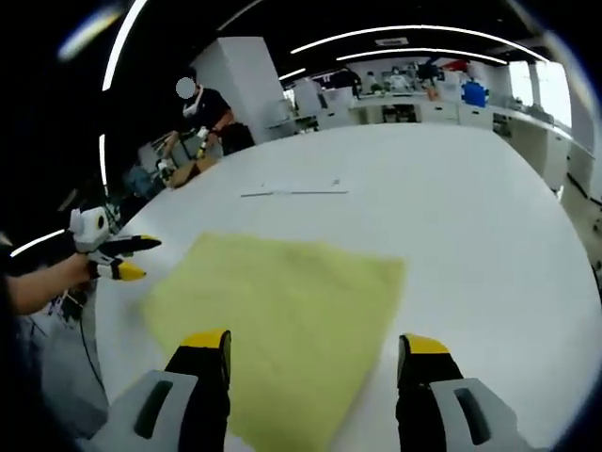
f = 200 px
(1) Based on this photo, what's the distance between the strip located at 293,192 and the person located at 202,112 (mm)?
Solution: 1247
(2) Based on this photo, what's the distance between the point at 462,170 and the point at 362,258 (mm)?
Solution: 301
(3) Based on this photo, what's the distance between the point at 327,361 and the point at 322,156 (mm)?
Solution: 516
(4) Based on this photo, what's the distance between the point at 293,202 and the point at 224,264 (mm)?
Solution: 167
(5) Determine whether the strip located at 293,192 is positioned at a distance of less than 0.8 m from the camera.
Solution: yes
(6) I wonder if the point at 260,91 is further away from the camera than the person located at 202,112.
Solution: yes
